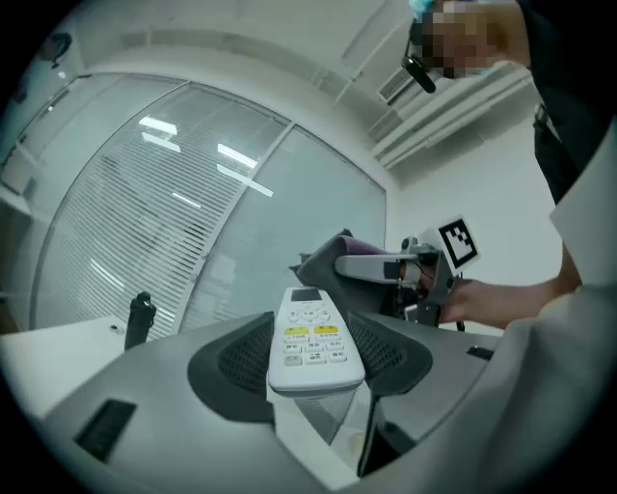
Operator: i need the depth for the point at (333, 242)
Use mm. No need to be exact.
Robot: 184 mm
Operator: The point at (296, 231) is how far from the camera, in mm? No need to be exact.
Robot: 803 mm
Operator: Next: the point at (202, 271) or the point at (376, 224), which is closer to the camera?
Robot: the point at (202, 271)
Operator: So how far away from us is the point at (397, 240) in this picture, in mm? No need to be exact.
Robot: 1220 mm
